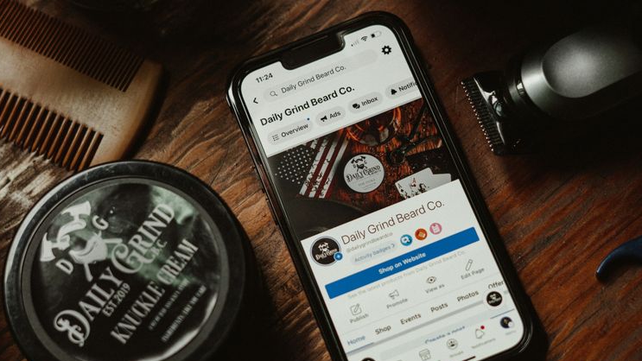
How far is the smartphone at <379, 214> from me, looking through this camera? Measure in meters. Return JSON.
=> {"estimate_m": 0.322}
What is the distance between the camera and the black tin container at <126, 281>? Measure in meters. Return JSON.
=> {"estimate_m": 0.281}
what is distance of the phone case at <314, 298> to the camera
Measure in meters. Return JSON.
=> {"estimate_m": 0.316}
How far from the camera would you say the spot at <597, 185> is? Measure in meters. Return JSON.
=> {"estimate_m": 0.328}
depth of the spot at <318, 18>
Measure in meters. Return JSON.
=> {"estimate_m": 0.338}
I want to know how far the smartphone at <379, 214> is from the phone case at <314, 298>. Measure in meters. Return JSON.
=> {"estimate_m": 0.042}
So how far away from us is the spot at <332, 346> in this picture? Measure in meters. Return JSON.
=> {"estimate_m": 0.314}
